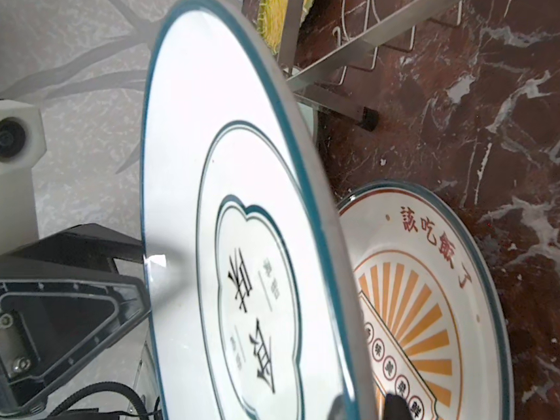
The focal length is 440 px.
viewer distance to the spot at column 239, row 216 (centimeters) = 17
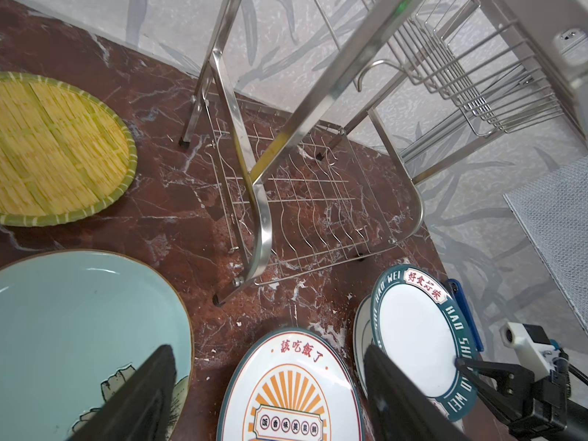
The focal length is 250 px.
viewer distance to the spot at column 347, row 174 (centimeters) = 63
